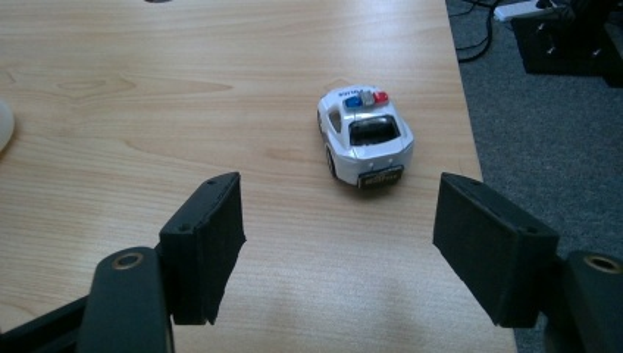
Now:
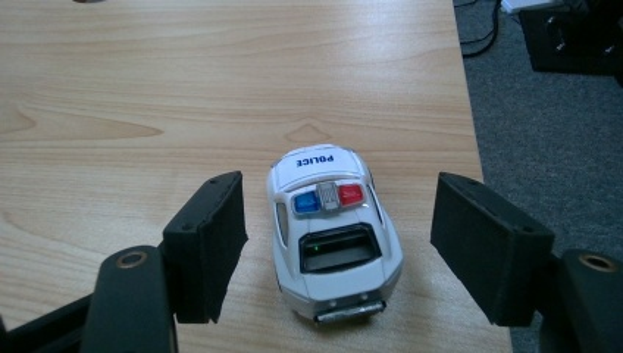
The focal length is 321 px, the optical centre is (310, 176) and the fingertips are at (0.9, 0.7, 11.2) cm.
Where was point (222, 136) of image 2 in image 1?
[277, 88]
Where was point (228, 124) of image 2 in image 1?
[280, 81]
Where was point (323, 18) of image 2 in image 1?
[344, 9]
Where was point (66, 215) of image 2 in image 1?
[171, 140]
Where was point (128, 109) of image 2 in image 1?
[204, 74]
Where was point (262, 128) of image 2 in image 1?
[306, 83]
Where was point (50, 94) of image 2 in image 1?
[142, 66]
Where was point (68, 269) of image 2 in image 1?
[179, 172]
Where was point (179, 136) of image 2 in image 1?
[246, 89]
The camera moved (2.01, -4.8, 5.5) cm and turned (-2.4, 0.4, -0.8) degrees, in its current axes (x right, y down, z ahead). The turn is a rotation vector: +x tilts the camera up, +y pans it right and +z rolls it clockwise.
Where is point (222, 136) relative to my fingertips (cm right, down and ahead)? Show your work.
In image 1: (277, 88)
Lens distortion: small
Corrected for the turn = (277, 88) rotated by (2.4, -0.4, 0.8) degrees = (276, 73)
Disparity in y = 73 - 136 = -63 px
Pixels from centre = 73 - 176 = -103 px
Depth = (focal length * move down - pixels from centre * move ahead) / disparity = (321 * (-4.8) - (-103) * 5.5) / (-63) = (-1540.8 - (-566.5)) / (-63) = -974.3 / (-63) = 15.5 cm
Right of the camera = (x - centre x) * depth / focal length = (222 - 310) * 15.5 / 321 = -4.2 cm
Down from the camera = (y - centre y) * depth / focal length = (136 - 176) * 15.5 / 321 = -1.9 cm
Offset = (right, down, depth) - fingertips = (-4.2, -1.9, 15.5) - (0.9, 0.7, 11.2) = (-5.1, -2.6, 4.3) cm
If I closed now, would that point be between the fingertips? no
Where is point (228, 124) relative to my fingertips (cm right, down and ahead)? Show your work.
In image 1: (280, 81)
Lens distortion: small
Corrected for the turn = (280, 81) rotated by (2.4, -0.4, 0.8) degrees = (279, 66)
Disparity in y = 66 - 124 = -58 px
Pixels from centre = 66 - 176 = -110 px
Depth = (focal length * move down - pixels from centre * move ahead) / disparity = (321 * (-4.8) - (-110) * 5.5) / (-58) = (-1540.8 - (-605)) / (-58) = -935.8 / (-58) = 16.1 cm
Right of the camera = (x - centre x) * depth / focal length = (228 - 310) * 16.1 / 321 = -4.1 cm
Down from the camera = (y - centre y) * depth / focal length = (124 - 176) * 16.1 / 321 = -2.6 cm
Offset = (right, down, depth) - fingertips = (-4.1, -2.6, 16.1) - (0.9, 0.7, 11.2) = (-5.0, -3.3, 4.9) cm
If I closed now, would that point be between the fingertips? no
